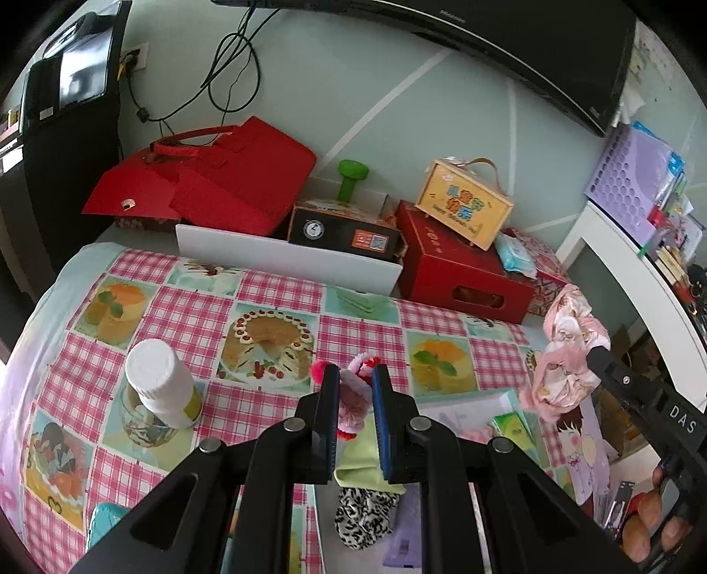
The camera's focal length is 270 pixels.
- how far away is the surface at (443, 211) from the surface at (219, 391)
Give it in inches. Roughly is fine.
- 22in
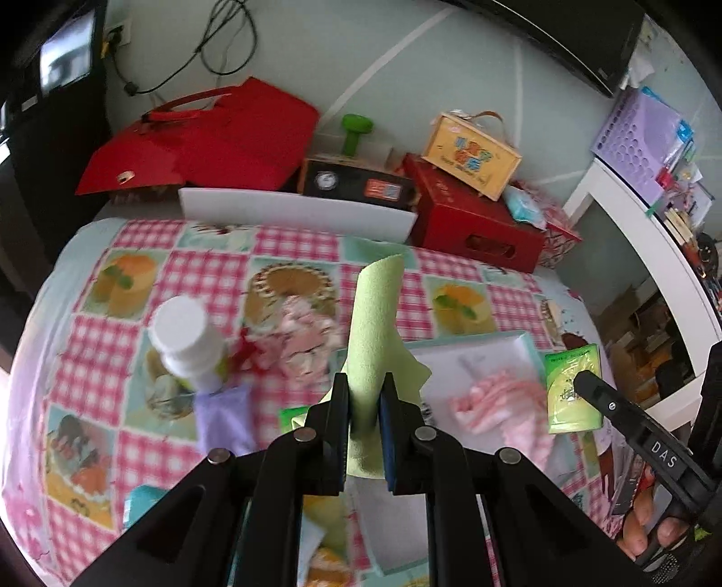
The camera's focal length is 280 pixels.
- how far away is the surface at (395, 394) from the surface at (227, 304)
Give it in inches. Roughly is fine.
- 10in
